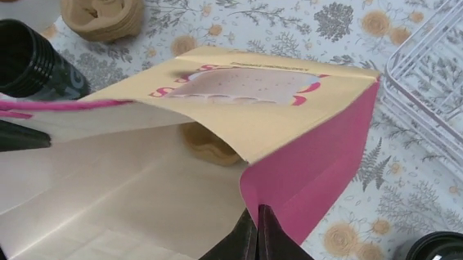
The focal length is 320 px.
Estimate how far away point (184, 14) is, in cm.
50.2
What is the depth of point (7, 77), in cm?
40.3
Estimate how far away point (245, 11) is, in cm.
49.1
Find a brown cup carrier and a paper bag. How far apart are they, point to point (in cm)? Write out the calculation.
Brown cup carrier: pixel (101, 2), depth ≈ 48.7 cm
Paper bag: pixel (172, 202), depth ≈ 27.4 cm
Difference in the image plane ≈ 33.3 cm
Depth difference = 48.7 - 27.4 = 21.3 cm
Distance = sqrt(difference in the image plane^2 + depth difference^2) = sqrt(33.3^2 + 21.3^2) = 39.5 cm
